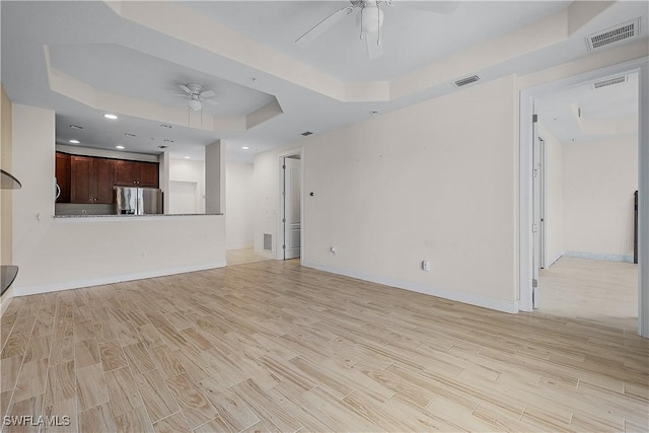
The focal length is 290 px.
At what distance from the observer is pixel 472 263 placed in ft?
11.6

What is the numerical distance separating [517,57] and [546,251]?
4.30 meters

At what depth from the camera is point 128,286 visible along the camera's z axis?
435 cm

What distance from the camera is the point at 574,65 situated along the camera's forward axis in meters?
2.91

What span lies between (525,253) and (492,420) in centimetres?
222

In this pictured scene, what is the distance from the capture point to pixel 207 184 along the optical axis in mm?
6441

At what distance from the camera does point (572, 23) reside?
2.49 metres

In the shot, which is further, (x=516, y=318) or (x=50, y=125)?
(x=50, y=125)

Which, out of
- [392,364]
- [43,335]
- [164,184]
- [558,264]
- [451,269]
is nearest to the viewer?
[392,364]

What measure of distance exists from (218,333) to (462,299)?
2.87 metres

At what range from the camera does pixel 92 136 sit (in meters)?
5.64

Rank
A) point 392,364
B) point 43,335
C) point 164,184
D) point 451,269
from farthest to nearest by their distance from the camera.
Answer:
point 164,184 > point 451,269 > point 43,335 > point 392,364

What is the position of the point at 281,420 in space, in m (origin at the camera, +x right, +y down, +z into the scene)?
(-0.24, 1.13, 1.58)

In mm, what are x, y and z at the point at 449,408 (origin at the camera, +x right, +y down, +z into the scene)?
(735, 1125, 1681)

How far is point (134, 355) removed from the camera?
2.26 meters

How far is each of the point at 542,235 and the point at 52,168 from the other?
8.32 metres

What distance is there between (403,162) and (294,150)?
2790mm

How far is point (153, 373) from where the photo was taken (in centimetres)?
201

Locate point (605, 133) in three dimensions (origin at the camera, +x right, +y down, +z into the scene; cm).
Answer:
(585, -173, 596)

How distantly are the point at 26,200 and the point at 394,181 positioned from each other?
5.20 meters

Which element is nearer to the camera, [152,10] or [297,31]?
[152,10]

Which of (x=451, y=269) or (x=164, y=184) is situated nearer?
(x=451, y=269)

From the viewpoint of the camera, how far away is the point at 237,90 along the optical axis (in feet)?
13.8
